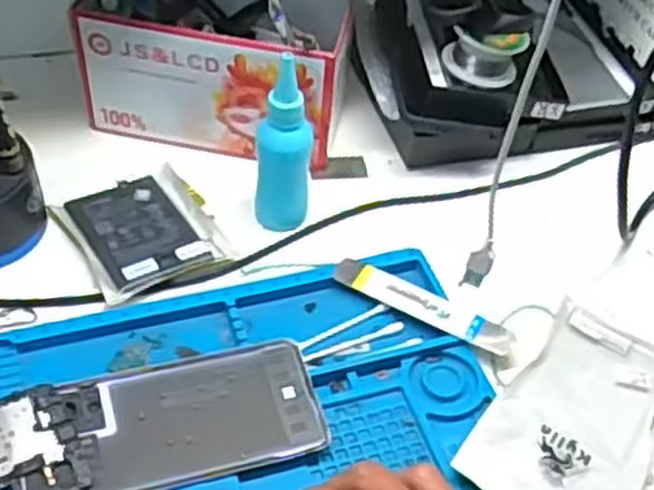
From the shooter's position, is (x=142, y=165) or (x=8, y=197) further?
(x=142, y=165)

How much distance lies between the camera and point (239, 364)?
473 mm

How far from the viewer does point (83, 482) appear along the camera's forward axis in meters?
0.418

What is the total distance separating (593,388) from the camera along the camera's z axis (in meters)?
0.490

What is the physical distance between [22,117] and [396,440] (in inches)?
14.52

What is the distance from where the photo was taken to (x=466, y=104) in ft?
1.916

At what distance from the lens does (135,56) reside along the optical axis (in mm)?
572

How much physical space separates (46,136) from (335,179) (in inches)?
8.28

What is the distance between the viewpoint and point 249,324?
0.507 m

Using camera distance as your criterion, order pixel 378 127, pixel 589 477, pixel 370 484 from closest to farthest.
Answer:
pixel 370 484 → pixel 589 477 → pixel 378 127

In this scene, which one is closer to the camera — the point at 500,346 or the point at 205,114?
the point at 500,346

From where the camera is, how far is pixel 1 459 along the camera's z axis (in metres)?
0.420

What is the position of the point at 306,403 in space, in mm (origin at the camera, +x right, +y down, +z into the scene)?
(-11, 86, 461)

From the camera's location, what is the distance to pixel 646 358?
510 mm

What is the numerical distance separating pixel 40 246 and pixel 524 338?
30.4 cm

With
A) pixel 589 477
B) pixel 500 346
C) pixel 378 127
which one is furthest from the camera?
pixel 378 127

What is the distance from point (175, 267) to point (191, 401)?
4.07 inches

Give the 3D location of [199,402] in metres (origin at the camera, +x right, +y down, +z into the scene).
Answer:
(-0.068, 0.085, 0.456)

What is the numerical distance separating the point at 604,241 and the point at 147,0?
0.344 meters

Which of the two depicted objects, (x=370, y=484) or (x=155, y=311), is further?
(x=155, y=311)

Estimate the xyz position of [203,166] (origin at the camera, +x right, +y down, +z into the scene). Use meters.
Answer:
(-0.086, -0.054, 0.600)

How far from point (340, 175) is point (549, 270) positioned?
0.162 metres

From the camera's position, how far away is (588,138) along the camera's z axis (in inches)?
25.92
